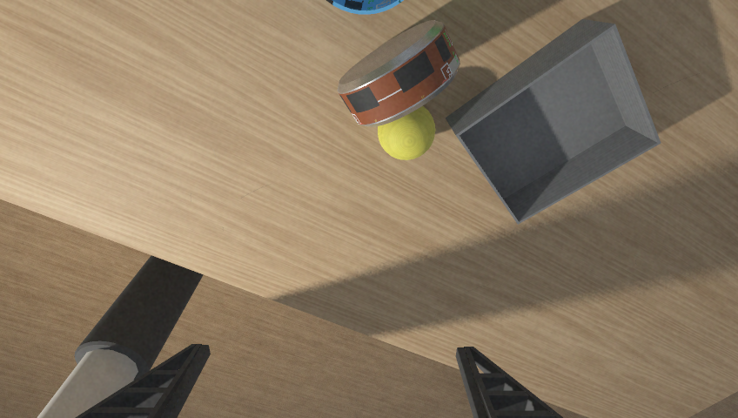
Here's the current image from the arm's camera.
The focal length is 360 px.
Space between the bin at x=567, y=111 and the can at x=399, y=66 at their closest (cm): 4.3 centimeters
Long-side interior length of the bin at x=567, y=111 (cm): 12.1 centimeters
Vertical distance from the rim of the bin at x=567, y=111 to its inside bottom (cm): 4.2 centimeters
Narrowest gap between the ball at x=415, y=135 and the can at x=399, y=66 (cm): 0.6 centimeters
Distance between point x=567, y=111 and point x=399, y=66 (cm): 18.5 centimeters
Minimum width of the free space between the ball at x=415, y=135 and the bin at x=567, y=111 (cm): 1.3 centimeters
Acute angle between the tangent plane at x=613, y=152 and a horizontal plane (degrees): 90 deg
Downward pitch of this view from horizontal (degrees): 58 deg
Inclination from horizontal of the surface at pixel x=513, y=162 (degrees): 0 deg
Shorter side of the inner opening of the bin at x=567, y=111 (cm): 10.5 centimeters
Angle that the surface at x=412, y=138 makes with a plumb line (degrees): 83 deg
